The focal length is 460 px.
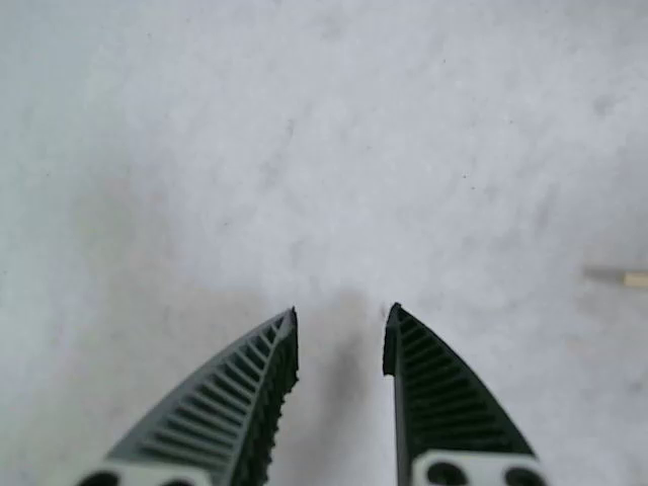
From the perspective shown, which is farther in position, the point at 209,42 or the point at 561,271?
the point at 209,42

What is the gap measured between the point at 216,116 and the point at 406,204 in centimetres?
7.7

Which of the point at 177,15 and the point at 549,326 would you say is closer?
the point at 549,326

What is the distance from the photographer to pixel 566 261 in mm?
133

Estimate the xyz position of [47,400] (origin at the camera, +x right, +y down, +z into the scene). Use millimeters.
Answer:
(-93, 52, 153)

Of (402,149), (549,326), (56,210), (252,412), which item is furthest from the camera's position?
(56,210)

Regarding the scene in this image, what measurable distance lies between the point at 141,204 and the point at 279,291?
0.062 metres

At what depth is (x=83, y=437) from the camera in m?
0.148

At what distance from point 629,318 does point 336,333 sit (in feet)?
0.268

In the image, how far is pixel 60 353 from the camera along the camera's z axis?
157mm

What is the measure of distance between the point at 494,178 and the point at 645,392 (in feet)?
0.233

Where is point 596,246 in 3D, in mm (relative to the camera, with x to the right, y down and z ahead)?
(79, 1, 132)

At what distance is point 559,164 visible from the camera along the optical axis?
0.140 metres

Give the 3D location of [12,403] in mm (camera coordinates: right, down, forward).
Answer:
(-106, 54, 156)

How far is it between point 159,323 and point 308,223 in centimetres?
6.0

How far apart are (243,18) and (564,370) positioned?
0.163 metres

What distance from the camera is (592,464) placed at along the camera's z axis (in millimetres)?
120

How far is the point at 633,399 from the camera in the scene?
12.1 centimetres

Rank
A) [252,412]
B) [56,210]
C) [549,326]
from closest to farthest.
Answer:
[252,412]
[549,326]
[56,210]

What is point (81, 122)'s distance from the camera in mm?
180

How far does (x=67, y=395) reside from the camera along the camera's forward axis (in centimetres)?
15.3

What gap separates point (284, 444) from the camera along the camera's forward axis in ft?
0.445
